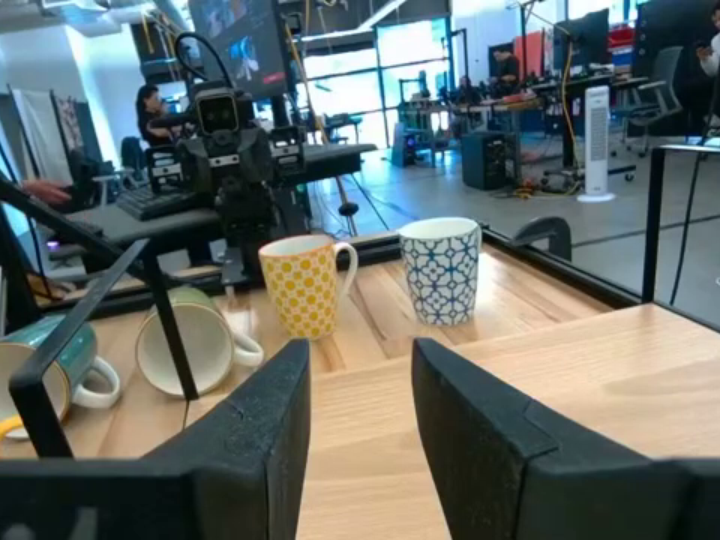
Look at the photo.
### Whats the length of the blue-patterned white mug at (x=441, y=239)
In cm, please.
12.4 cm

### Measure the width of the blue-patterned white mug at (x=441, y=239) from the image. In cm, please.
7.7 cm

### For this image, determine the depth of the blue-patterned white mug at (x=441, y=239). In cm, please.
50.2 cm

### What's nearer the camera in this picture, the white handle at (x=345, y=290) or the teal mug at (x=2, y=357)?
The teal mug

